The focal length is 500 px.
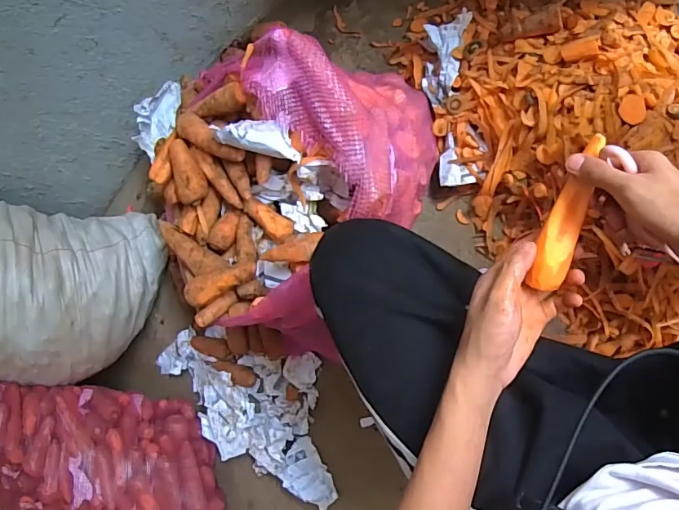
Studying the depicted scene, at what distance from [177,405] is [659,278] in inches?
39.25

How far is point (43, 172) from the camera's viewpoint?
3.596 ft

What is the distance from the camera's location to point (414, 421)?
1.358 ft

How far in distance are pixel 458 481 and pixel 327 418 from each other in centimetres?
62.4

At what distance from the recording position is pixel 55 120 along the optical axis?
0.992m

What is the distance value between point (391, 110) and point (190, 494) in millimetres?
854

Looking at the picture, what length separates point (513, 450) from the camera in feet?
1.236

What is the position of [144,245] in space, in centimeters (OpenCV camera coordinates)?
(-45.5, -3.3, 109.9)

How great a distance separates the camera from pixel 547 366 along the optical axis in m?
0.395

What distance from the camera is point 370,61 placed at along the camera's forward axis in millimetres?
920

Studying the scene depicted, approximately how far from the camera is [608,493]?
309 millimetres

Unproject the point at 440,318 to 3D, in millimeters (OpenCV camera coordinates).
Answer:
(86, 55, 423)

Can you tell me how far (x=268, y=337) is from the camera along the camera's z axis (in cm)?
98.9

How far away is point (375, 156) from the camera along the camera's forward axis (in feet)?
2.095

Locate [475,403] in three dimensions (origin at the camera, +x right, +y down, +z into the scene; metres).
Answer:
(0.103, 0.115, 0.366)
